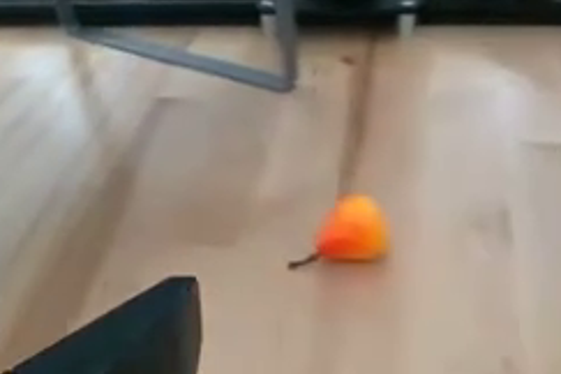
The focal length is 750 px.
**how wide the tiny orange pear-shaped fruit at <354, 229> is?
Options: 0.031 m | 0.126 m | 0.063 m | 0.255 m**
0.031 m

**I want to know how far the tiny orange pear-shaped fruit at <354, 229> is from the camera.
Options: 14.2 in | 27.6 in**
14.2 in

